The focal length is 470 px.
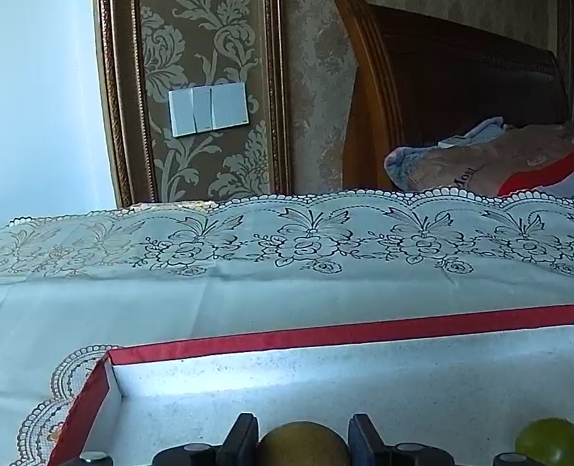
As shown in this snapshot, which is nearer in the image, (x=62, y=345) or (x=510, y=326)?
(x=510, y=326)

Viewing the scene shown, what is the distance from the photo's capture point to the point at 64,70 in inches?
28.44

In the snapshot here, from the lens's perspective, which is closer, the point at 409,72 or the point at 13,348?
the point at 13,348

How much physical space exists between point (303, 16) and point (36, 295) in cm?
92.4

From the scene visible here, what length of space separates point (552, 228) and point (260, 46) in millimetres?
691

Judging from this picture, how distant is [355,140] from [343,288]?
0.884 metres

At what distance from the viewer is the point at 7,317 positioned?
359 mm

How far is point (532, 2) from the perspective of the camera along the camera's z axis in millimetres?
1975

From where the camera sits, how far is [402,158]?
1126 millimetres

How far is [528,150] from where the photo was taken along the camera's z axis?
1332mm

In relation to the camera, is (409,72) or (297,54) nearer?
(297,54)

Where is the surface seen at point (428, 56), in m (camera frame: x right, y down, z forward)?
(0.403, -0.532, 1.283)

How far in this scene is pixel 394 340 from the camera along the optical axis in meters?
0.266

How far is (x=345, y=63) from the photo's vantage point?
1191 millimetres

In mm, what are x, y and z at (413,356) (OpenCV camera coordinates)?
(76, 72, 268)

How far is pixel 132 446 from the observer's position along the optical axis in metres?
0.223

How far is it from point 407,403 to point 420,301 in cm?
12.3
